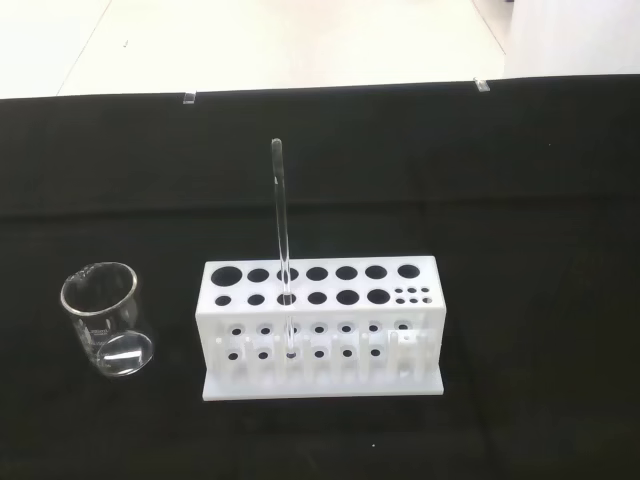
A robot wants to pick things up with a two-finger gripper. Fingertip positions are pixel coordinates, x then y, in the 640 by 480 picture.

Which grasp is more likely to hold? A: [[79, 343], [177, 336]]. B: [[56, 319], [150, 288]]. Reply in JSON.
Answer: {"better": "B", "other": "slips"}

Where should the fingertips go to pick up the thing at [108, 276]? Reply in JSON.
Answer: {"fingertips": [[56, 325], [152, 290]]}

